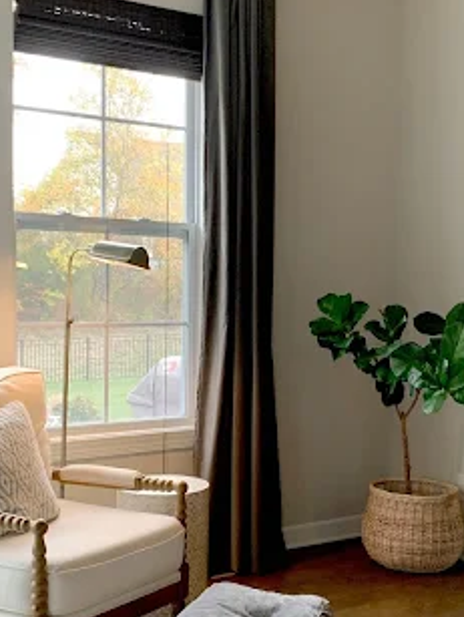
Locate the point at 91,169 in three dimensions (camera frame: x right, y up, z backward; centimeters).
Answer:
(-57, 56, -409)

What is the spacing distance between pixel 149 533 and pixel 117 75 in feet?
6.47

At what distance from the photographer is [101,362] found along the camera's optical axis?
4.13 metres

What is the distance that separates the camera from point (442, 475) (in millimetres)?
4615

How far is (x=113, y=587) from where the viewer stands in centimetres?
292

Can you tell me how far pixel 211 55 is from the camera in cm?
422

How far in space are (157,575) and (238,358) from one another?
129 centimetres

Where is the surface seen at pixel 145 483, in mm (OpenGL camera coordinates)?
(-291, -592, -3341)

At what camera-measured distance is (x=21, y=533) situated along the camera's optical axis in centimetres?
291

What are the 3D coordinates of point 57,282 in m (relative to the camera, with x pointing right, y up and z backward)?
(-0.70, 0.10, -4.03)

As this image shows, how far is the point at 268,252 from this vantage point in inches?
170

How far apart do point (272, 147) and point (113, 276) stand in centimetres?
89

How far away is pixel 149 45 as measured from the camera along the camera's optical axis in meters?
4.14

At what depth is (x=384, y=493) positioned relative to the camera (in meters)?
4.27

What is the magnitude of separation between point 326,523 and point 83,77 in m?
2.32

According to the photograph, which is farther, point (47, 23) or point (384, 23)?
point (384, 23)

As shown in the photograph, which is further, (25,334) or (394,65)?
(394,65)

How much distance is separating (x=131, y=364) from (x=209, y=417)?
0.40 meters

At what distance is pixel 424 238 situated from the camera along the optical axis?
188 inches

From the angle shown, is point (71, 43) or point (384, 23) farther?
point (384, 23)

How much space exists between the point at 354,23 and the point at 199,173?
44.6 inches
